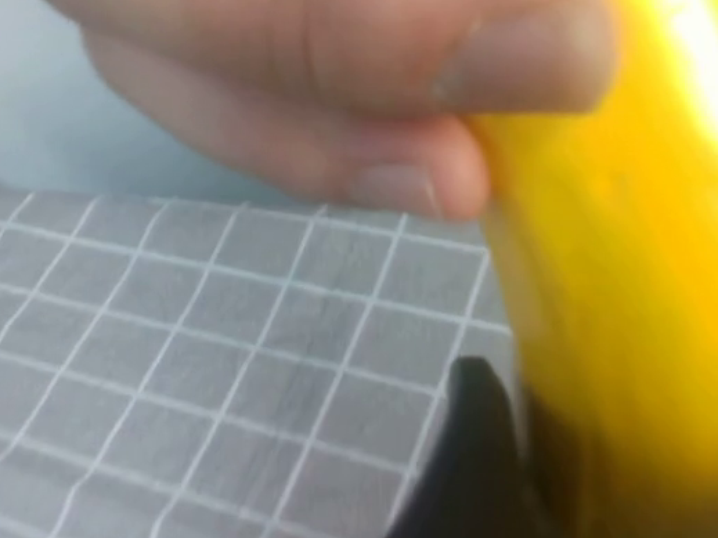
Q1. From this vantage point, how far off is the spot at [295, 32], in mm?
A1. 82 mm

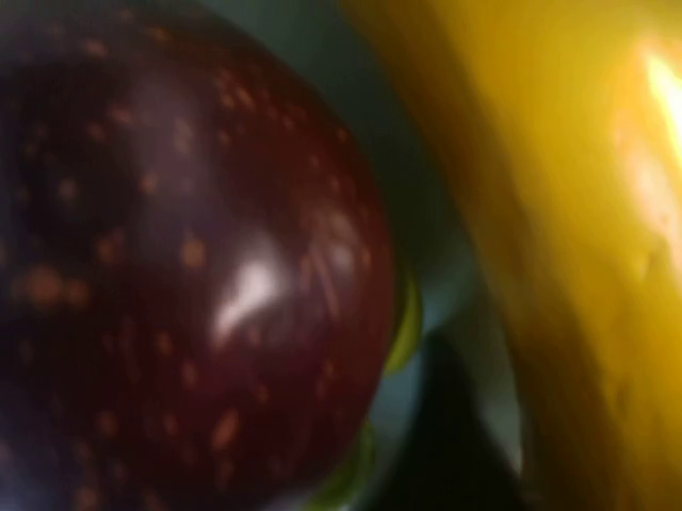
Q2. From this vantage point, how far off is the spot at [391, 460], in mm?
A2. 80 mm

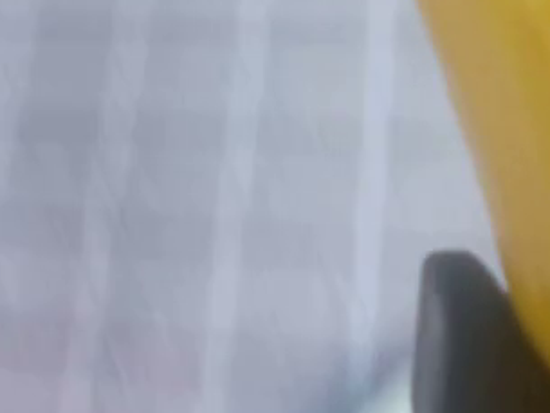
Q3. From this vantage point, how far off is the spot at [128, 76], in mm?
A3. 454 mm

